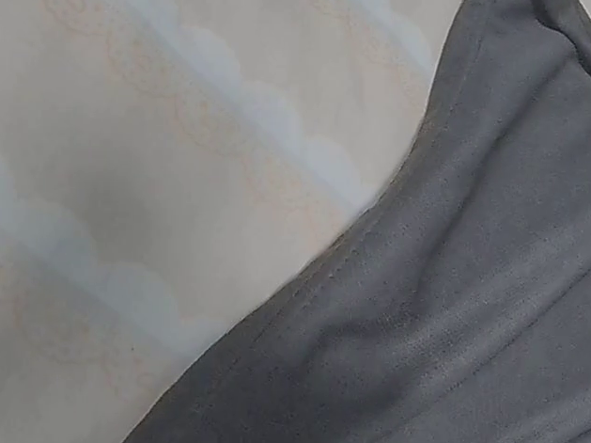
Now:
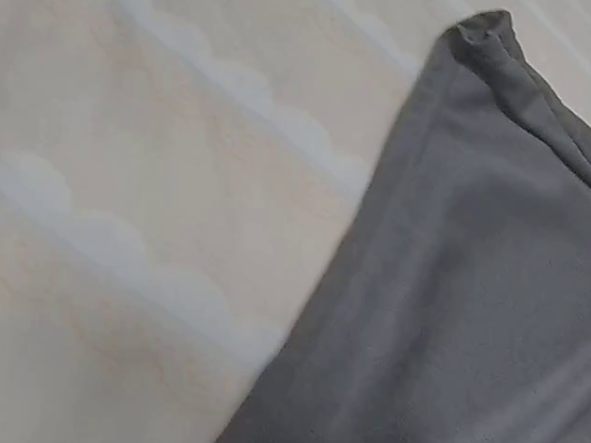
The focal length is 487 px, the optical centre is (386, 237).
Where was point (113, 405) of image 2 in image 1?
[273, 242]
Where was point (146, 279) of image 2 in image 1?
[299, 144]
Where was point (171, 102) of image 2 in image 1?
[315, 0]
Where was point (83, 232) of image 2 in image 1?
[251, 100]
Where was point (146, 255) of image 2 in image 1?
[299, 124]
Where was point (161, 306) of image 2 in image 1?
[310, 166]
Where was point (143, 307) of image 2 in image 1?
[297, 165]
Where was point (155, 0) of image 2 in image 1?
out of view
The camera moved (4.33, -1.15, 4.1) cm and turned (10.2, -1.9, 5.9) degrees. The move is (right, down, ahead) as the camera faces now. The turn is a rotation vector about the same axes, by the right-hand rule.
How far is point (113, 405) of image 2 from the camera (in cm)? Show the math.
Match in image 1: (273, 242)
Lens distortion: too large to triangulate
Estimated depth: about 11.7 cm
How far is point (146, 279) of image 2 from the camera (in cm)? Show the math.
Match in image 1: (299, 144)
Lens distortion: too large to triangulate
Estimated depth: about 13.3 cm
